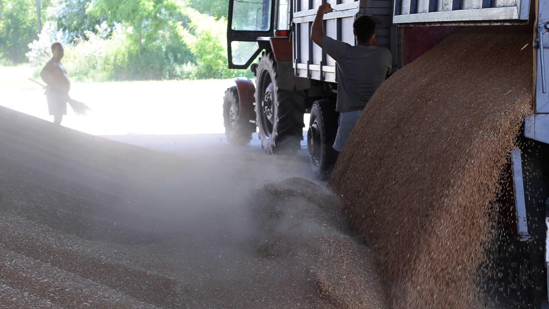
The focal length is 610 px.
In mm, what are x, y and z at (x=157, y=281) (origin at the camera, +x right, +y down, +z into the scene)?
(-721, 781, 3795)

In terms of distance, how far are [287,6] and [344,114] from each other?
359 centimetres

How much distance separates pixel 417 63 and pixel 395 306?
2.33 metres

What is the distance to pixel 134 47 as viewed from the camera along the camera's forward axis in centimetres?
3188

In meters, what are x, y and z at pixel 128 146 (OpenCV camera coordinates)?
(-2.02, -0.12, 8.54)

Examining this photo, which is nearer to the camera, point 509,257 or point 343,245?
point 509,257

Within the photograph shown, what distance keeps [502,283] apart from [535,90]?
1119 millimetres

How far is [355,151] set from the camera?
505 centimetres

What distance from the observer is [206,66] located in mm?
31875

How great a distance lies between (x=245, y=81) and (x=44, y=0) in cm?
4232

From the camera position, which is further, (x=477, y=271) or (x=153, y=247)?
(x=153, y=247)

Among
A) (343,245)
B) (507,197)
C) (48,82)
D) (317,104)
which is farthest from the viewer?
(48,82)

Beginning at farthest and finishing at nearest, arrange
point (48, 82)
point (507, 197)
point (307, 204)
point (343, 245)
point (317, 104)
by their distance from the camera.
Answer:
1. point (48, 82)
2. point (317, 104)
3. point (307, 204)
4. point (343, 245)
5. point (507, 197)

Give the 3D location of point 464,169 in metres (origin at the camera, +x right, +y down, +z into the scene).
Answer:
(1.01, 0.08, 3.25)

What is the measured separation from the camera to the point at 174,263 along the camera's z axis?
416 cm

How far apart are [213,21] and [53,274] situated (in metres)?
30.8

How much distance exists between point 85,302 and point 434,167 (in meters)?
2.08

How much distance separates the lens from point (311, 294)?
352cm

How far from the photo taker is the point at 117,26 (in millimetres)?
33875

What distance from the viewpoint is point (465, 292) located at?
3.39 metres

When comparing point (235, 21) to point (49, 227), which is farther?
point (235, 21)

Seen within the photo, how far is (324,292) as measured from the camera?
3471 millimetres

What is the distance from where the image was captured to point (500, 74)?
146 inches
